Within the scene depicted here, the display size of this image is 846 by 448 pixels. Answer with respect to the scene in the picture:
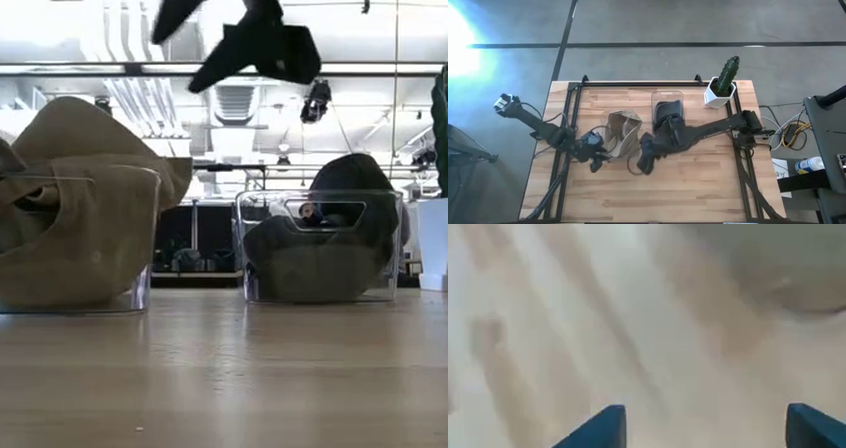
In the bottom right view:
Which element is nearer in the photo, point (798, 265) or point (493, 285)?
point (798, 265)

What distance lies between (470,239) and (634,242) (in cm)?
16.2

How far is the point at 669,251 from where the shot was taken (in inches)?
11.90

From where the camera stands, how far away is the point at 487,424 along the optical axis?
34.8 centimetres

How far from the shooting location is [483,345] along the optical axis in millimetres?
362

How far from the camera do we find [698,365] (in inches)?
11.02

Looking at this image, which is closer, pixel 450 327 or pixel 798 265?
pixel 798 265

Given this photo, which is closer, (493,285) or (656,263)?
(656,263)

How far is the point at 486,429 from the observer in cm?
34.7

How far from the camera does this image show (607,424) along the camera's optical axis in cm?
9.1

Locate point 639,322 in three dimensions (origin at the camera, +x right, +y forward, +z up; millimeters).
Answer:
(-5, 304, 10)

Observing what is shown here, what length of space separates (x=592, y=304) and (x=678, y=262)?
7.2cm

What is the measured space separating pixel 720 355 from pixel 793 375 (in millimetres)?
47

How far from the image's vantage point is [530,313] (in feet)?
1.137

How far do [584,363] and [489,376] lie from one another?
0.089 meters

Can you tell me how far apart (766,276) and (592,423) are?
0.675ft

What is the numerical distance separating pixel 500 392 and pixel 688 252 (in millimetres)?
183

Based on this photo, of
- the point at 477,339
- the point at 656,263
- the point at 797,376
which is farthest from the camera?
the point at 477,339

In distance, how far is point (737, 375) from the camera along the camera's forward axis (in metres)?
0.268

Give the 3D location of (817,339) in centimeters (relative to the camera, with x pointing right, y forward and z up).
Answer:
(10.1, 25.1, -0.2)

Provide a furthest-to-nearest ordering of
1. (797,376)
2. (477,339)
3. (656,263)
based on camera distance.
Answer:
1. (477,339)
2. (656,263)
3. (797,376)

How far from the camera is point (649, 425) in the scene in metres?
0.288

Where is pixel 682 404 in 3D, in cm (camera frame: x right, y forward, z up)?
(2.4, 28.0, -4.5)
